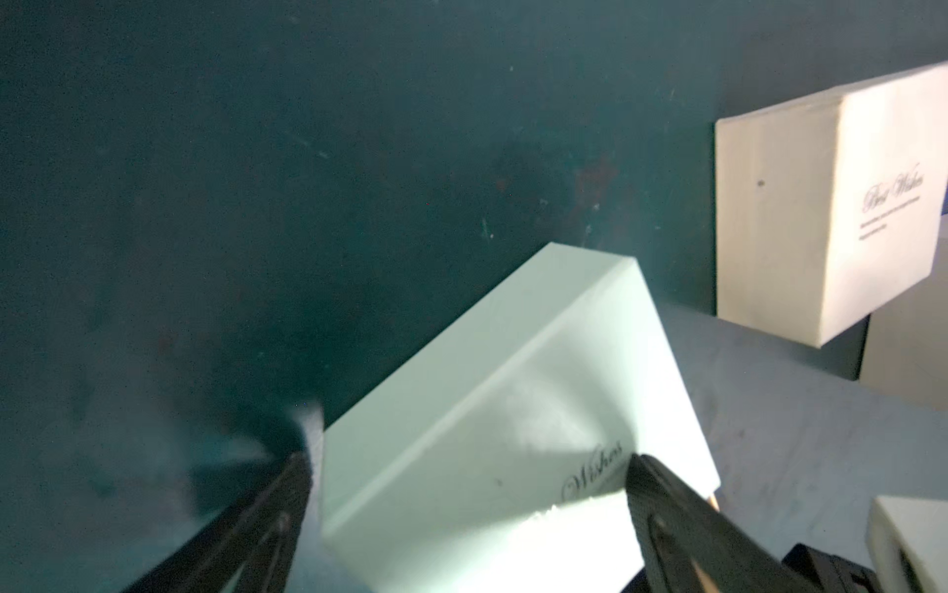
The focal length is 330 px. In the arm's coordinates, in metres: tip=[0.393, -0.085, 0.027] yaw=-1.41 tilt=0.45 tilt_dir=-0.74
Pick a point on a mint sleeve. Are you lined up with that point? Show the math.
Mint sleeve: at (487, 411)
Where the gripper would land: (470, 477)
Offset right in the picture ≈ -0.002 m
Offset up in the picture ≈ 0.028 m
Picture right, in the arm's axes = (cos(yaw), sin(yaw)) = (cos(-1.41), sin(-1.41)) = (0.160, -0.987)
Picture up, in the arm's axes = (-sin(yaw), cos(yaw)) = (0.987, 0.160)
Move = offset right * picture right + offset up * picture up = -0.002 * (0.160, -0.987) + 0.028 * (0.987, 0.160) = (0.027, 0.006) m
New position = tip + move = (0.393, -0.085) + (0.027, 0.006) = (0.420, -0.079) m
Distance to move = sqrt(0.027^2 + 0.006^2) = 0.028 m
Lined up (within 0.02 m)? 0.028 >= 0.02, so no
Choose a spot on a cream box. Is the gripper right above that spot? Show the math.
Cream box: at (780, 221)
Where the gripper would land: (470, 477)
Offset right in the picture ≈ 0.116 m
Offset up in the picture ≈ 0.067 m
Picture right, in the arm's axes = (cos(yaw), sin(yaw)) = (cos(-1.41), sin(-1.41)) = (0.160, -0.987)
Picture up, in the arm's axes = (-sin(yaw), cos(yaw)) = (0.987, 0.160)
Move = offset right * picture right + offset up * picture up = 0.116 * (0.160, -0.987) + 0.067 * (0.987, 0.160) = (0.085, -0.104) m
New position = tip + move = (0.393, -0.085) + (0.085, -0.104) = (0.478, -0.189) m
Distance to move = sqrt(0.085^2 + (-0.104)^2) = 0.134 m
Lined up (within 0.02 m)? 0.134 >= 0.02, so no
